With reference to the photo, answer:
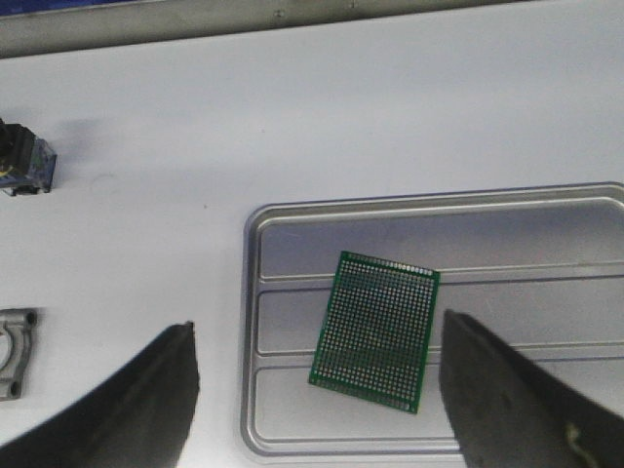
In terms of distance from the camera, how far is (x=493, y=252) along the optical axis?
28.0 cm

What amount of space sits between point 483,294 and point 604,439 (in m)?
0.212

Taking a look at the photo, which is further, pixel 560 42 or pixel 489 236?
pixel 560 42

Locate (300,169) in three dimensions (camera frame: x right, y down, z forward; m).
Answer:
(-0.010, -0.037, 0.321)

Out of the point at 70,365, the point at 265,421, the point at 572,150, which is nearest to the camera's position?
the point at 265,421

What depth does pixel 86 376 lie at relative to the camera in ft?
0.910

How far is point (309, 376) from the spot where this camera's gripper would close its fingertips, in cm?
15.3

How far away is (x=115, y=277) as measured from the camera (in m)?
0.302

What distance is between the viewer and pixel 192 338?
11.2 cm

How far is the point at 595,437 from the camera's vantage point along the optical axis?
0.217ft

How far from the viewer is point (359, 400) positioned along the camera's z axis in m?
0.254

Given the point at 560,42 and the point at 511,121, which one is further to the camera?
the point at 560,42

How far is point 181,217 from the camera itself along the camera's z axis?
1.034 ft

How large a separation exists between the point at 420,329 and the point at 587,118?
0.589 feet

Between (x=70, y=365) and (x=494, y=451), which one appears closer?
(x=494, y=451)

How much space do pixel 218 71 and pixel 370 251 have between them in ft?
0.608

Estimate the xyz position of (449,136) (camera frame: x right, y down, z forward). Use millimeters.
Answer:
(89, -59, 319)

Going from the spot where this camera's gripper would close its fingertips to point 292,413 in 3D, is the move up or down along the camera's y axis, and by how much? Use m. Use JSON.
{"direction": "down", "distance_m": 0.069}

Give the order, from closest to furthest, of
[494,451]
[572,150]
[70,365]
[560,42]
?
[494,451]
[70,365]
[572,150]
[560,42]

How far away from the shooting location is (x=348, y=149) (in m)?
0.323

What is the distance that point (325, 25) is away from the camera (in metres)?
0.371

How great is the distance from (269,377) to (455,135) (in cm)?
19.4

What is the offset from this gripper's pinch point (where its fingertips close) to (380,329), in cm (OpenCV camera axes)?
(3.6, 2.7, 15.0)

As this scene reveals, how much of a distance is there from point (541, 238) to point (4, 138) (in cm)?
33.1

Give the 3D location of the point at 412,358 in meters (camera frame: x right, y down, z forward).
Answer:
(0.052, 0.073, 0.259)

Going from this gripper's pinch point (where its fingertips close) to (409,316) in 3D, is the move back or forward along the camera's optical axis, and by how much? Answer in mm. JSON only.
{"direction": "forward", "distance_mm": 152}

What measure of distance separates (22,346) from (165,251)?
9.5cm
